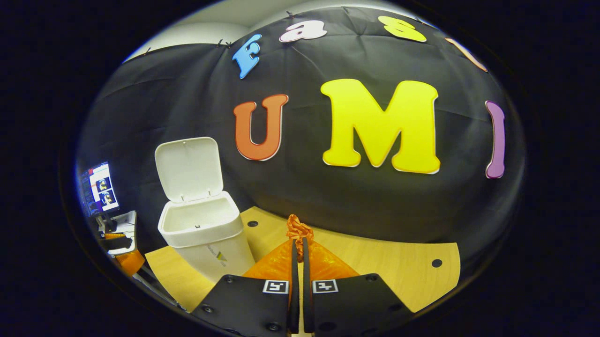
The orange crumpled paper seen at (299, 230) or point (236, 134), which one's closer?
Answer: The orange crumpled paper seen at (299, 230)
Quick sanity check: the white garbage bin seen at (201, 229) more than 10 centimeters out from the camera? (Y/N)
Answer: Y
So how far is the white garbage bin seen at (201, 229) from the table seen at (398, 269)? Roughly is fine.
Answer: 57 centimeters
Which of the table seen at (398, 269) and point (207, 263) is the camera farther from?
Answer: The table seen at (398, 269)
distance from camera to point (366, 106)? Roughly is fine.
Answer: 35 centimeters
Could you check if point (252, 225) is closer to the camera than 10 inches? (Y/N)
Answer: N
